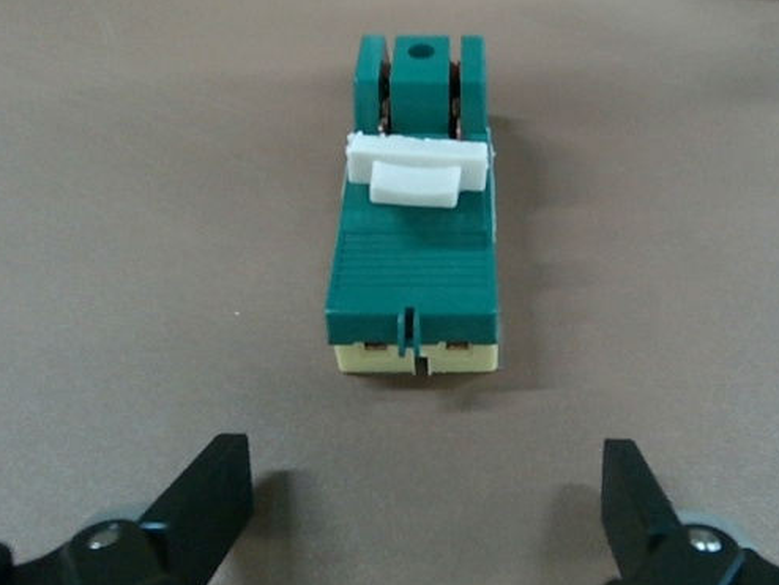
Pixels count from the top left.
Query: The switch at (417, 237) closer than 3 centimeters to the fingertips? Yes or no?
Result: No.
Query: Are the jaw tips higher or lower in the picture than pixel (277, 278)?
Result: Lower.
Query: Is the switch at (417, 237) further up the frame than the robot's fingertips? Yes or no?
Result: Yes.
